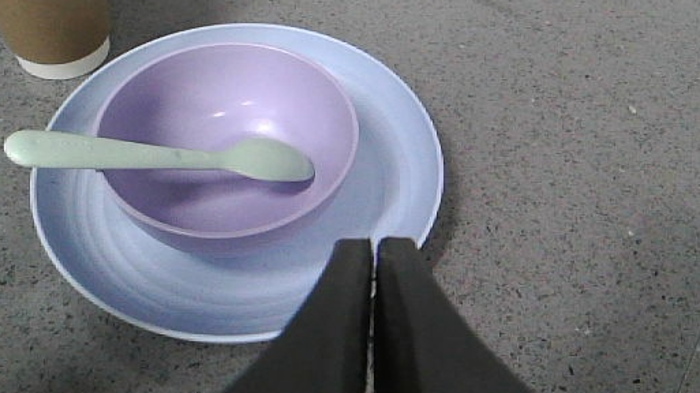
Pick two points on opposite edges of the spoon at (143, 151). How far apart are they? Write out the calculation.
Actual size ≈ 15.2 cm
Endpoints: (4, 143), (309, 161)
Size in the image = √((309 − 4)² + (161 − 143)²) = 306 px
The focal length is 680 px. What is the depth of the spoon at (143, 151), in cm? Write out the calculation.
Depth = focal length × actual size / size in the image = 680 × 15.2 / 306 = 33.8 cm
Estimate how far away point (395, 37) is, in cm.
49.8
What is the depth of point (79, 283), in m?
0.31
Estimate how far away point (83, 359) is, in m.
0.31
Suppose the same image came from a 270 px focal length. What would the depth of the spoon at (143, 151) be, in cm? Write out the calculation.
Depth = focal length × actual size / size in the image = 270 × 15.2 / 306 = 13.4 cm
